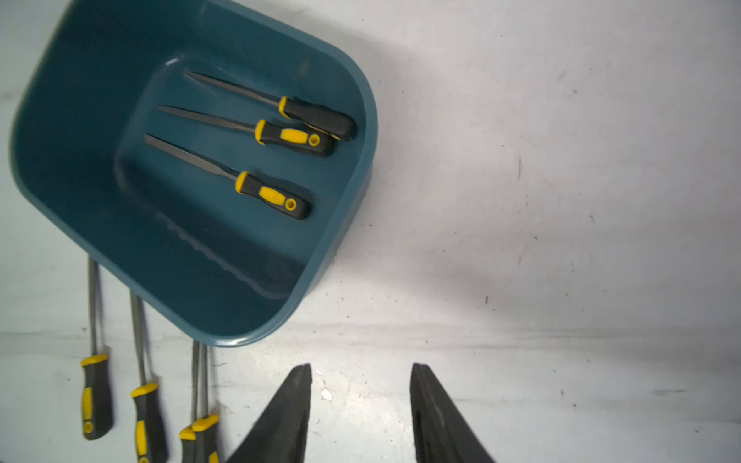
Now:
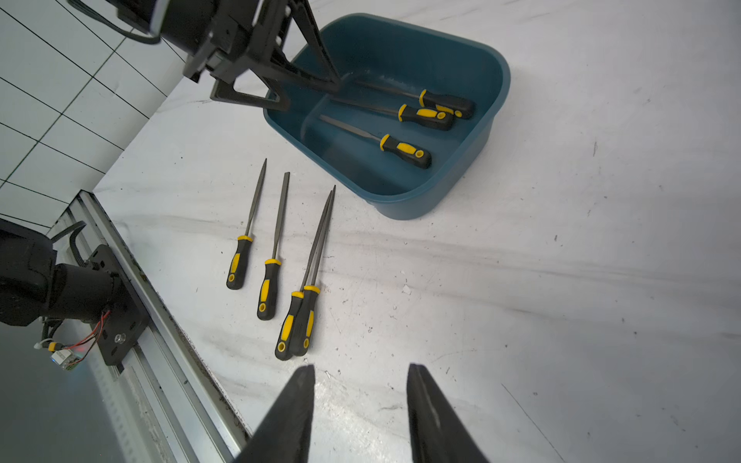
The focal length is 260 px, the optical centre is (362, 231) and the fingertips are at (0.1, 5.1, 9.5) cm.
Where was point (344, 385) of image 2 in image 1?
out of view
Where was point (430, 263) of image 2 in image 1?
[348, 354]
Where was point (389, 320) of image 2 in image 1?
[313, 439]
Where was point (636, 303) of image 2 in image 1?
[575, 370]
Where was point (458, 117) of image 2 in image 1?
[338, 140]
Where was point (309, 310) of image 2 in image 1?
[208, 455]
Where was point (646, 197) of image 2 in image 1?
[579, 234]
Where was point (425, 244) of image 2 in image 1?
[338, 328]
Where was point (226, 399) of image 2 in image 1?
out of view
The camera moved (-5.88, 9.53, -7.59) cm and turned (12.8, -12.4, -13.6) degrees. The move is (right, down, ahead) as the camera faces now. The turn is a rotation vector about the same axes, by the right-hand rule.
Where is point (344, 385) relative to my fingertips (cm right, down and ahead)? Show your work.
Same point in image 1: out of view, so can't triangulate
Estimated depth ≈ 22.9 cm
Right of the camera ≈ -1.6 cm
Down from the camera ≈ 12.7 cm
Offset = (right, down, depth) - fingertips = (-1.6, 12.7, 22.9) - (0.1, 5.1, 9.5) = (-1.7, 7.6, 13.4) cm
Between the fingers? no
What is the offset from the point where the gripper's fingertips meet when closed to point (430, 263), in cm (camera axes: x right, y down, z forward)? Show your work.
Same point in image 1: (348, 354)
Lens distortion: small
With the camera's turn undone = (348, 354) rotated by (-12.8, 12.4, 13.6) degrees = (366, 433)
Disparity in y = 433 - 263 = 170 px
Pixels from centre = 433 - 231 = 202 px
Depth = (focal length × move down - pixels from centre × move ahead) / disparity = (260 × 9.53 - 202 × (-7.59)) / 170 = (2477.8 - (-1533.18)) / 170 = 4010.98 / 170 = 23.6 cm
Right of the camera ≈ 6.1 cm
Down from the camera ≈ 2.7 cm
Offset = (right, down, depth) - fingertips = (6.1, 2.7, 23.6) - (0.1, 5.1, 9.5) = (6.0, -2.4, 14.1) cm
Between the fingers? no
